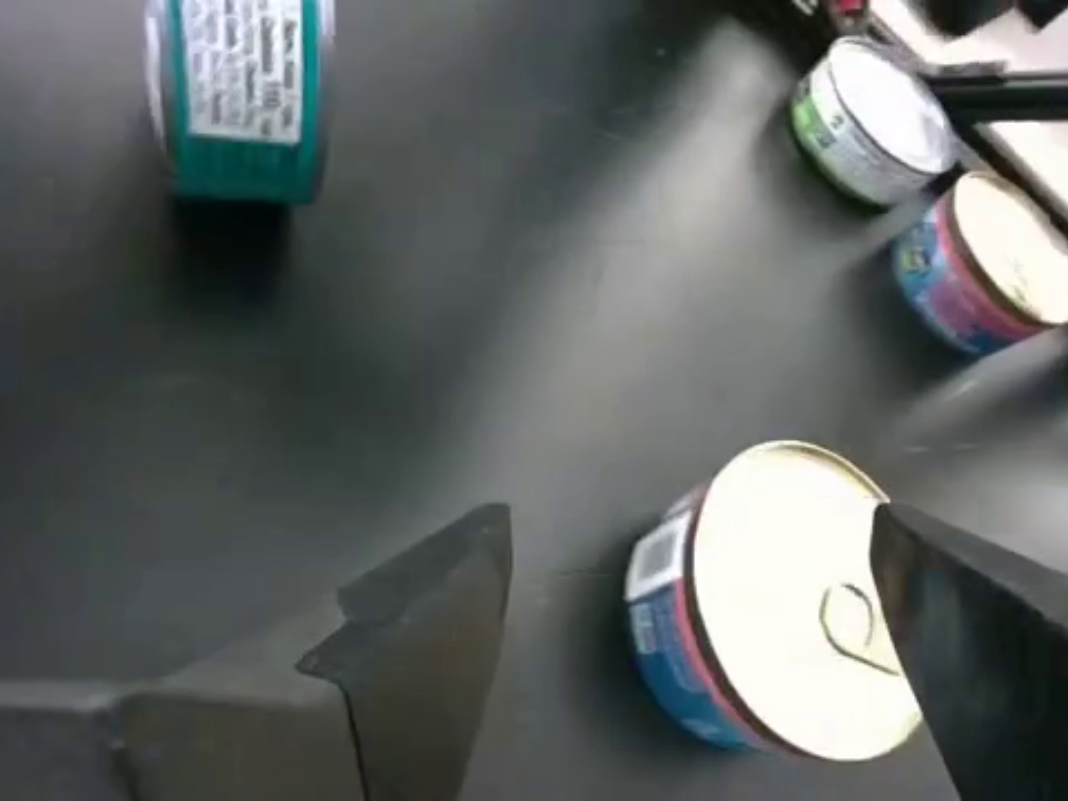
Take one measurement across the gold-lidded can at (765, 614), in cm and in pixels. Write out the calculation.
True size ≈ 7.6 cm
Edge pixels: (741, 453), (787, 752)
Apparent size = sqrt((787 - 741)^2 + (752 - 453)^2) = 303 px
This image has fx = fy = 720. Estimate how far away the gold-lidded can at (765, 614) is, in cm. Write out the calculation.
Depth = focal length * true size / apparent size = 720 * 7.6 / 303 = 18.1 cm
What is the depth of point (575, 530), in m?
0.214
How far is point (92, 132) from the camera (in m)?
0.192
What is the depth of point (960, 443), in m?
0.323
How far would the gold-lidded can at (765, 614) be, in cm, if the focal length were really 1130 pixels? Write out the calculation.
Depth = focal length * true size / apparent size = 1130 * 7.6 / 303 = 28.3 cm
